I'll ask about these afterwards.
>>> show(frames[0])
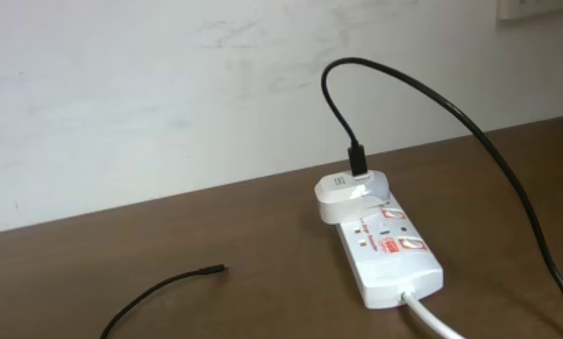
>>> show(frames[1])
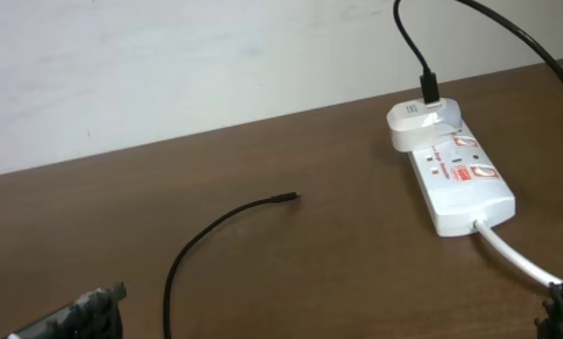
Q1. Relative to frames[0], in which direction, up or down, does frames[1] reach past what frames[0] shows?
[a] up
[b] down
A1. b

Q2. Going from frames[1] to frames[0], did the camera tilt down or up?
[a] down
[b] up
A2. b

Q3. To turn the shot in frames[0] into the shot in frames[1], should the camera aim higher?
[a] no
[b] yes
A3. a

